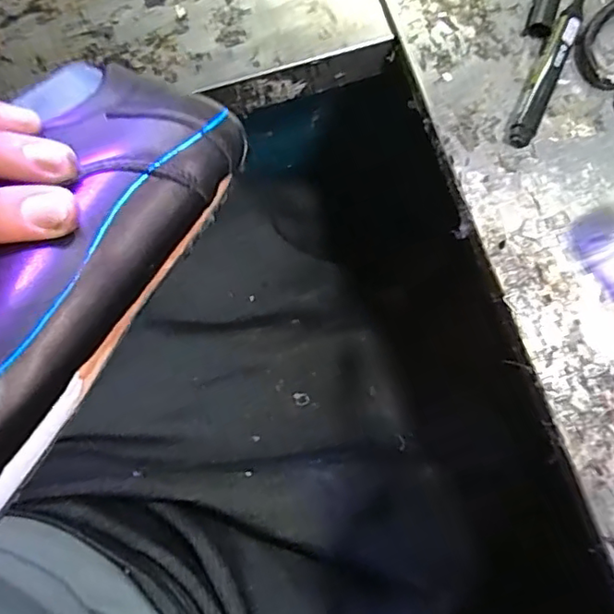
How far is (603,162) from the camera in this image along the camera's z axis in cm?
35.9

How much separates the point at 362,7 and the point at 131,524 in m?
0.408

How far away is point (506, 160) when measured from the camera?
0.362 m

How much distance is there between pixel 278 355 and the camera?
547 millimetres

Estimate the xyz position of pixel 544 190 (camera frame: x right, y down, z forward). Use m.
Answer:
(0.154, -0.075, 0.358)

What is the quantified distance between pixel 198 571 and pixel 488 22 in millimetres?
440

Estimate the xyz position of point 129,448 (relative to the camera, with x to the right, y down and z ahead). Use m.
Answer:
(-0.140, 0.111, 0.486)

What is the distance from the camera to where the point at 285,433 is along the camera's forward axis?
53.3cm

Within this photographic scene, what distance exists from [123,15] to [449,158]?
25.9 cm

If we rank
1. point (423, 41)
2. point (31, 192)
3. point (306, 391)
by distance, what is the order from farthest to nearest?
point (306, 391) → point (423, 41) → point (31, 192)

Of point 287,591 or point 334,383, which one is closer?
point 287,591

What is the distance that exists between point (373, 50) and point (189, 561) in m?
0.389

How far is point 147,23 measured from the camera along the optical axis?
16.28 inches

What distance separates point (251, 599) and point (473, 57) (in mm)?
426

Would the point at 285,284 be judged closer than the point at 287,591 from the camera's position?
No

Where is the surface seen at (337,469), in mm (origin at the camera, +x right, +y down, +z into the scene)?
(28, 137, 508)

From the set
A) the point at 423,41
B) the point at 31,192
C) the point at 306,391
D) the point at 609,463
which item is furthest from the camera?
the point at 306,391

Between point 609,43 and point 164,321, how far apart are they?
0.413m

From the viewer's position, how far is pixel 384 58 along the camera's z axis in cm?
41.0

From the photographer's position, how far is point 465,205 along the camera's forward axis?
36.1 cm

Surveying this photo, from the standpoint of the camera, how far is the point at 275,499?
1.476ft

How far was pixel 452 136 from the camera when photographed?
369 mm

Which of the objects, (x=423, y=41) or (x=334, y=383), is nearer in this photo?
(x=423, y=41)
